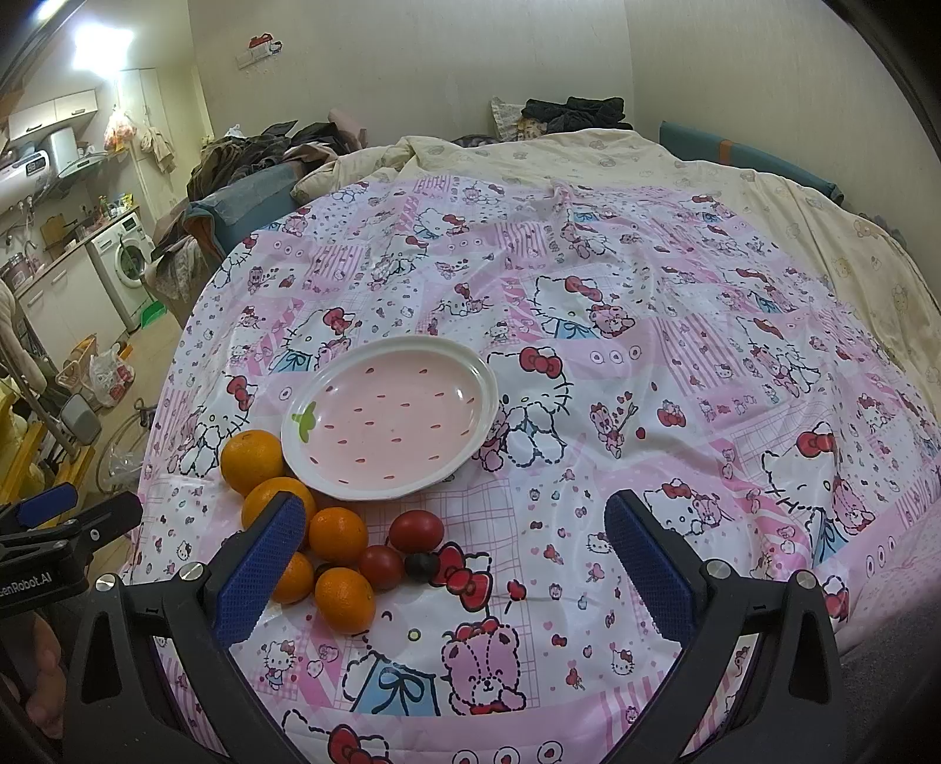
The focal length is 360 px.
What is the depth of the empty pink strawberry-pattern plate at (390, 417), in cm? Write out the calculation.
Actual size ~ 19.7 cm
Edges: (282, 453), (496, 382)
Size in the image = sqrt((496 - 282)**2 + (453 - 382)**2) = 225 px
Distance from the camera = focal length * actual size / size in the image = 360 * 19.7 / 225 = 31.5 cm
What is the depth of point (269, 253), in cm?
53.1
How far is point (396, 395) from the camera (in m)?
0.360
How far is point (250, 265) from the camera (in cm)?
50.9
